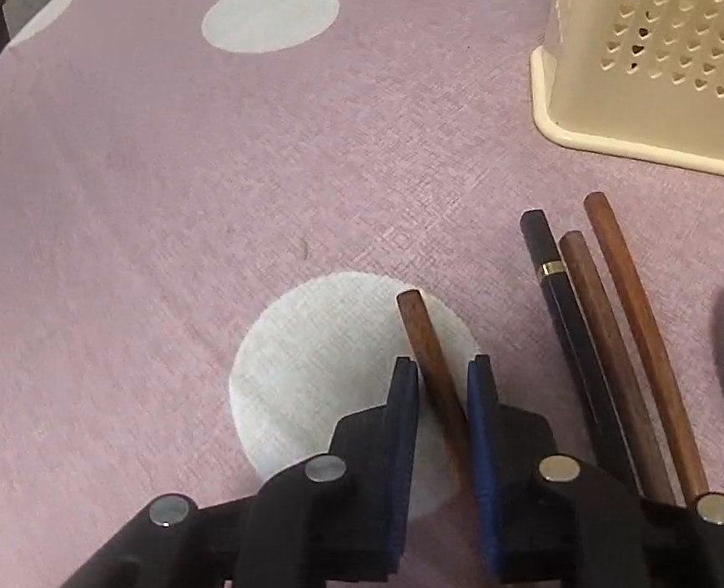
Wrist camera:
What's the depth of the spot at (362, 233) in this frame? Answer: Looks like 15.5 centimetres.
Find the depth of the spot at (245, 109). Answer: Estimated at 18.5 centimetres.
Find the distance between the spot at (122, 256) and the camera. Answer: About 15.6 centimetres from the camera.
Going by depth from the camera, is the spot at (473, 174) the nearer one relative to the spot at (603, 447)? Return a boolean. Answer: False
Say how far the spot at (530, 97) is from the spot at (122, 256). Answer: It's about 16.2 centimetres.
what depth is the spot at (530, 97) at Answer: 18.3 centimetres or so.
